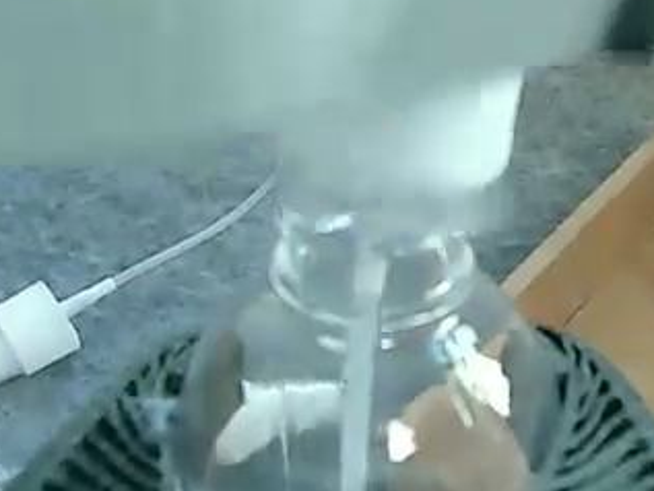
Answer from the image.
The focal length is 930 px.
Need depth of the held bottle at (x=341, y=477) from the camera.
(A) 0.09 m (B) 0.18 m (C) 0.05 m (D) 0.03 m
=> A
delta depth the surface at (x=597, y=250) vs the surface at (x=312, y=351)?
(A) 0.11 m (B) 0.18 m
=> B
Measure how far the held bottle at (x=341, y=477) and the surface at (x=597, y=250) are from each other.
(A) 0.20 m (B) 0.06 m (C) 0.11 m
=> A
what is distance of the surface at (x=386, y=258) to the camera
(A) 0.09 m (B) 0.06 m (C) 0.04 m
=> A
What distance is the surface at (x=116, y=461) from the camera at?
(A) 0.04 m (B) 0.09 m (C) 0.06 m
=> B
